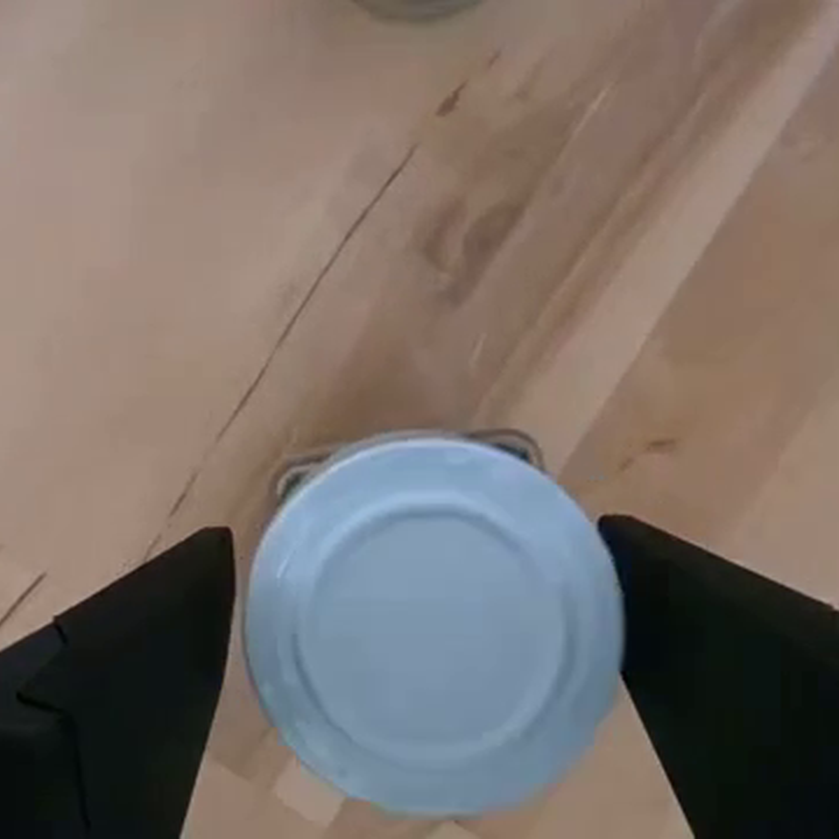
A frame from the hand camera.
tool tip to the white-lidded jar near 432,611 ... 0.020 m.
